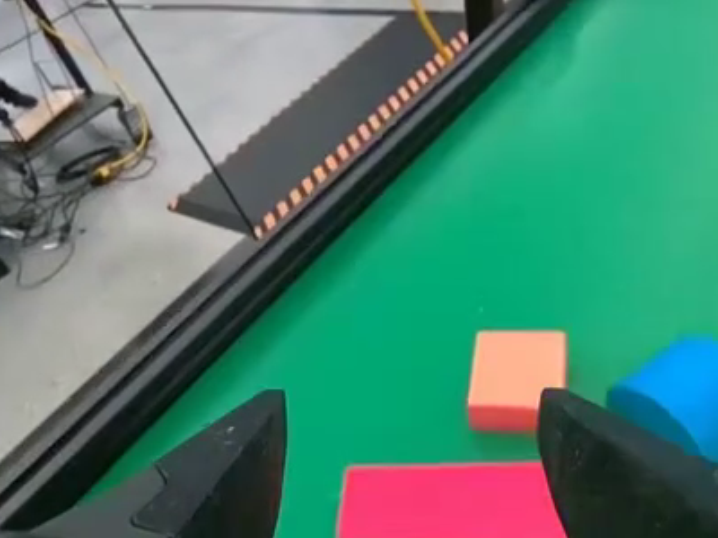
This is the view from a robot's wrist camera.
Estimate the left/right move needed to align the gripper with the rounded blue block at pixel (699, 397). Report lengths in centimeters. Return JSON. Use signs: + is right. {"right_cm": 8.3}
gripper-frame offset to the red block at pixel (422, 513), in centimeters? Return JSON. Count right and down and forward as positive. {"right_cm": 0.8, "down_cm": 5.1, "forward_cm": 3.9}
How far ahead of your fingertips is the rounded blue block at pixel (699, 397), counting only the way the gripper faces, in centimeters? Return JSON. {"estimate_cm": 4.6}
